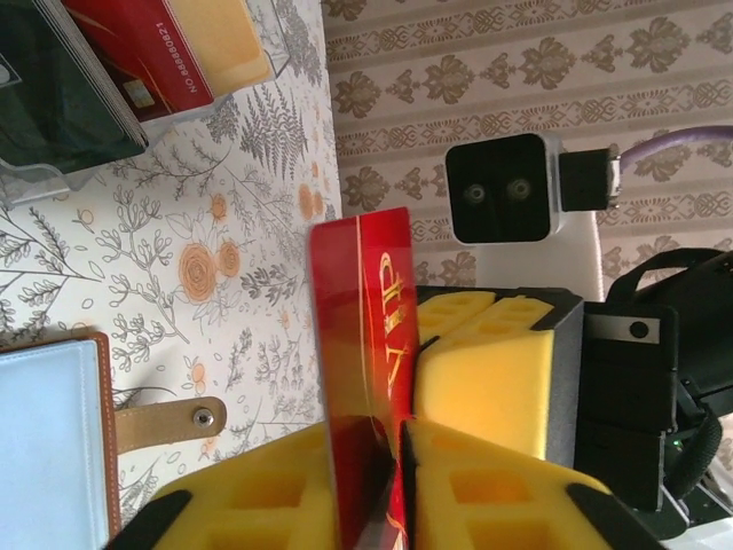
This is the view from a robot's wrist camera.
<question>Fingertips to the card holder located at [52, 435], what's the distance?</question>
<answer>roughly 16 centimetres</answer>
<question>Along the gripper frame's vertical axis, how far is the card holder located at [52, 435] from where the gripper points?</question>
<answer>6 centimetres down</answer>
